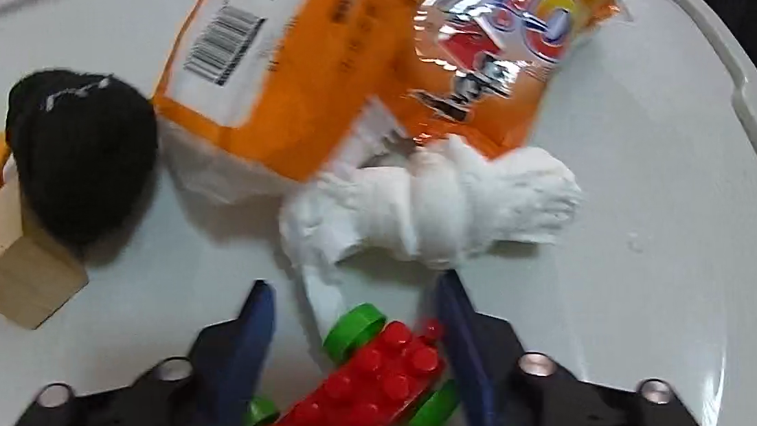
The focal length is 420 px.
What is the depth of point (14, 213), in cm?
10.4
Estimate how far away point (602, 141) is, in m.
0.150
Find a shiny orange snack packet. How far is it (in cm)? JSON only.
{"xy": [515, 25], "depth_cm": 13.9}
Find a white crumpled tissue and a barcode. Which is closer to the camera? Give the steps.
White crumpled tissue: at (433, 204), depth ≈ 10.8 cm
Barcode: at (224, 43), depth ≈ 12.8 cm
Depths: 10.8 < 12.8
Closer to the camera: white crumpled tissue
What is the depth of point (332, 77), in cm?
10.0
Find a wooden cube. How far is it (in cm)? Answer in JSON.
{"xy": [20, 266], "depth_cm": 10.3}
